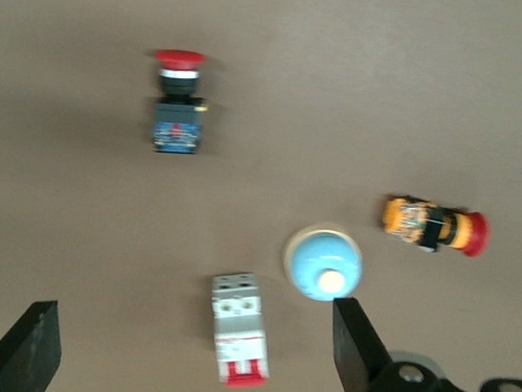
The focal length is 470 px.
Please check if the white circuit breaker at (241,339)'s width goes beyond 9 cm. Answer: no
